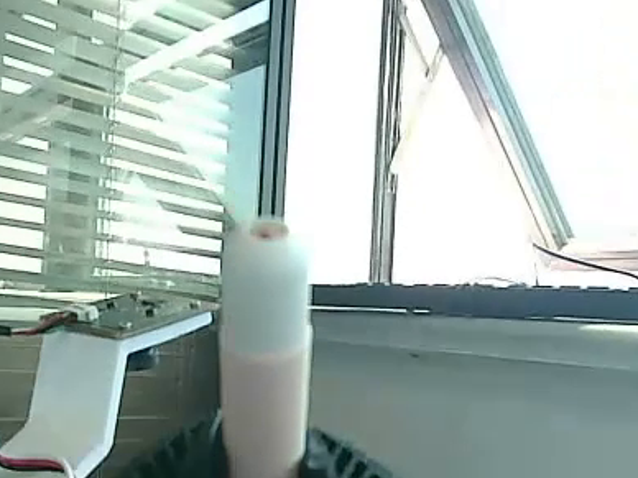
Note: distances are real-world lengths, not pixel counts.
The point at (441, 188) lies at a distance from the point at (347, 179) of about 15.6 cm.
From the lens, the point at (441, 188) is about 97.7 cm away.
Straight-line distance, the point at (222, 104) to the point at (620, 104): 46.0 cm.
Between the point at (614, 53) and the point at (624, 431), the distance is 51.7 cm.
